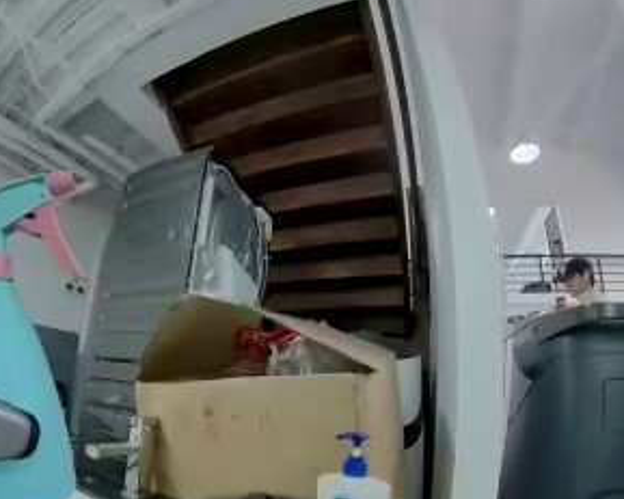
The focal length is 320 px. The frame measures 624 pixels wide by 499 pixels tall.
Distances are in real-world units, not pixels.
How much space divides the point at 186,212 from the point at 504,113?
584.4 centimetres

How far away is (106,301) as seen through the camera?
44.46 inches

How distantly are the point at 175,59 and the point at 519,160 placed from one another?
20.285 ft

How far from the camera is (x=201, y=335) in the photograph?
2.616 feet

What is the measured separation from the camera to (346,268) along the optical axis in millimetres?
2350

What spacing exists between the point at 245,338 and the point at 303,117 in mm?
1352

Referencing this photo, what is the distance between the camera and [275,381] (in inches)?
19.06

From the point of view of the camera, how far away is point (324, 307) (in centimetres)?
252.5

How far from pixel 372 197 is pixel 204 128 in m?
1.126

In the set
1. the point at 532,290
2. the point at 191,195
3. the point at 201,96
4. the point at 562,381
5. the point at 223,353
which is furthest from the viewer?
the point at 532,290

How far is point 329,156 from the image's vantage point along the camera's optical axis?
1.927 m

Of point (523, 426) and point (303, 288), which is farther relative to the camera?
point (303, 288)

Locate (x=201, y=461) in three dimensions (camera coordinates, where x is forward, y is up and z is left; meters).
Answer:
(0.494, -0.386, 0.202)

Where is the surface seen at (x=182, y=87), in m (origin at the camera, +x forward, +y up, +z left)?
(1.913, 1.027, 0.753)

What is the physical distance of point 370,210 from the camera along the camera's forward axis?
2144mm

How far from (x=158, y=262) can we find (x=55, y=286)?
1.951 meters

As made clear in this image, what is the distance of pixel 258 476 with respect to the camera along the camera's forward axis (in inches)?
17.68

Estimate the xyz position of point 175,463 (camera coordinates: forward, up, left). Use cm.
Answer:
(51.5, -41.6, 26.8)

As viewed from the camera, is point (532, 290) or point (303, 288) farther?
point (532, 290)

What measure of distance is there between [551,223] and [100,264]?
7.808 metres

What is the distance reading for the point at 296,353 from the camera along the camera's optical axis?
0.767 metres

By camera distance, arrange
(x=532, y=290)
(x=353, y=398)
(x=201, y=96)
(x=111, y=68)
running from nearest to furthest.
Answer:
(x=353, y=398) → (x=111, y=68) → (x=201, y=96) → (x=532, y=290)

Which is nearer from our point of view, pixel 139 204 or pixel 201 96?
pixel 139 204
